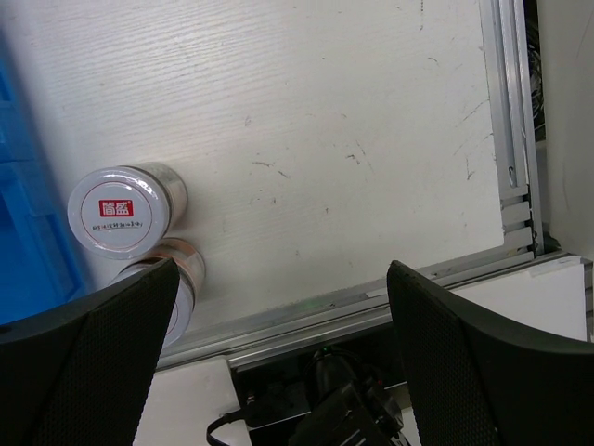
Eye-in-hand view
The camera is separated from the surface at (527,47) by 15.2 in.
The surface at (461,186) sits 14.4 in from the camera.
Depth-wise, of the surface at (378,279) and the surface at (122,63), the nearer is the surface at (122,63).
Along the camera's viewing axis, the surface at (0,280) is 12.6 in out.
